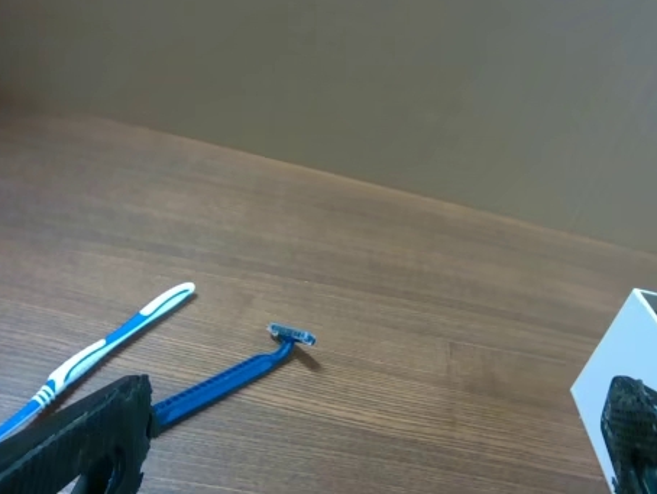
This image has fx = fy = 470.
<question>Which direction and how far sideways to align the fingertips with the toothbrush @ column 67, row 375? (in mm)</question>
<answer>About 180 mm left, I think.</answer>
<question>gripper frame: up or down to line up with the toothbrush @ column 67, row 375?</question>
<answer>Move down.</answer>
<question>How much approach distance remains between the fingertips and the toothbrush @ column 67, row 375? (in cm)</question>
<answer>About 13.2 cm, forward only.</answer>
